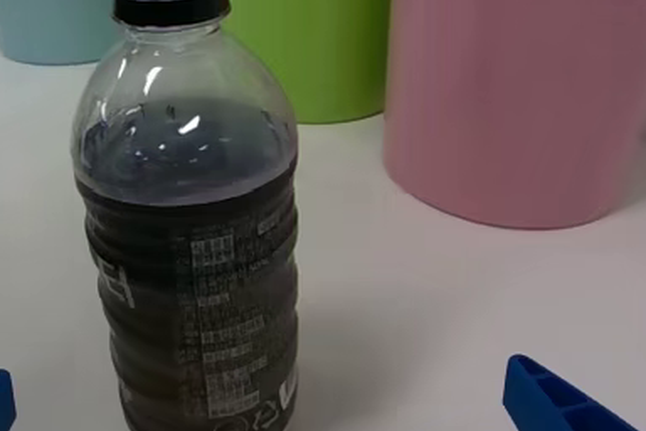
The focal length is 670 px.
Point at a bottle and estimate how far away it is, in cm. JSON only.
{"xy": [190, 207], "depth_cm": 17.8}
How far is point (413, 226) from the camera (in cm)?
37.5
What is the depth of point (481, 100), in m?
0.339
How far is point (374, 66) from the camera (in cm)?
47.1
